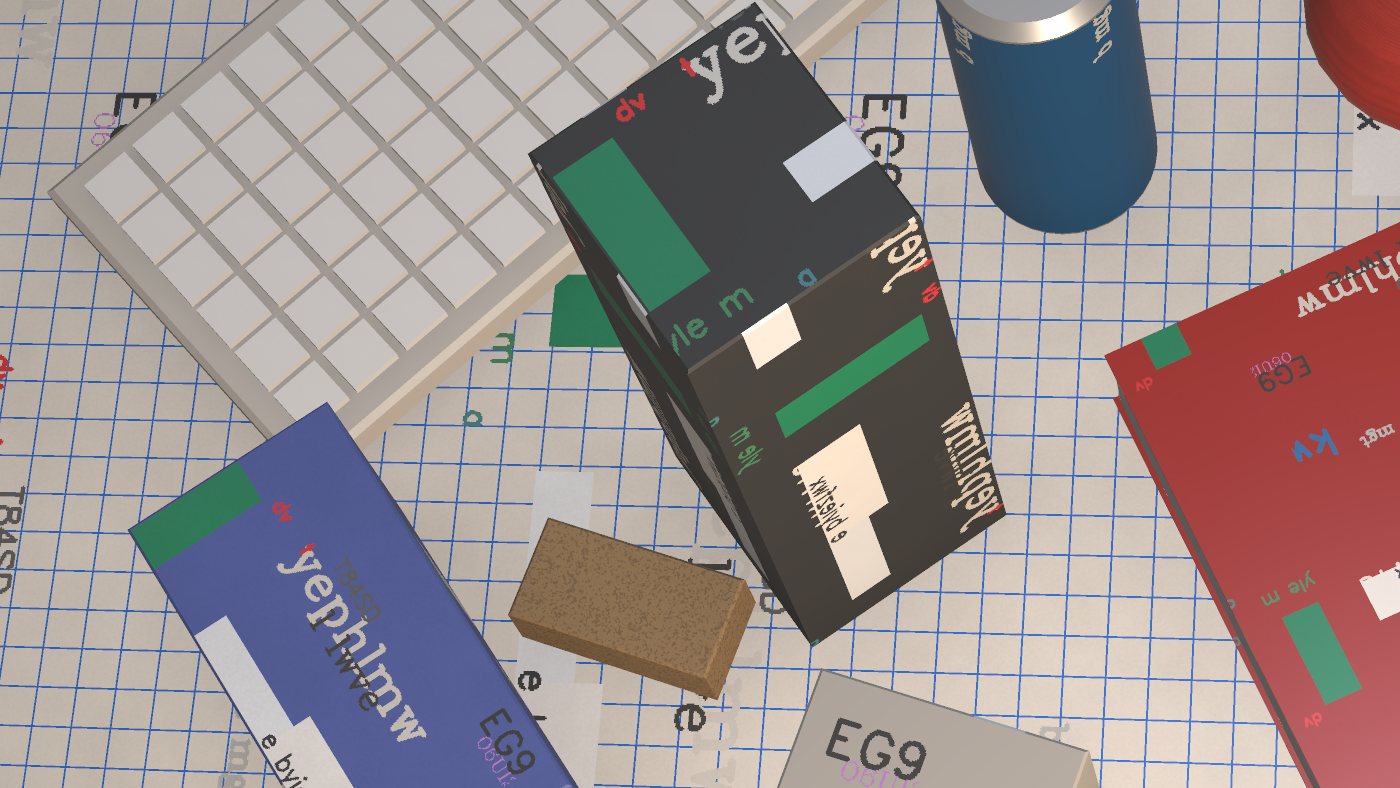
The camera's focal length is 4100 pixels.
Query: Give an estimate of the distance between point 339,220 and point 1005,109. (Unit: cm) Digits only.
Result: 21.7
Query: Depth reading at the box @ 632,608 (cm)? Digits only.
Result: 115.4
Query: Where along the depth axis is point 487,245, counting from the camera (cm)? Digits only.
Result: 120.9
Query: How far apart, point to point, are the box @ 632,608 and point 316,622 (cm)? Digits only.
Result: 10.2
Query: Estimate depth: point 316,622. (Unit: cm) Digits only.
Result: 109.6
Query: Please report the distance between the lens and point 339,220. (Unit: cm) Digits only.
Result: 122.0
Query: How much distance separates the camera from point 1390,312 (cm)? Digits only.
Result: 113.6
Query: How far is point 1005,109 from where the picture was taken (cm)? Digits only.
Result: 112.0
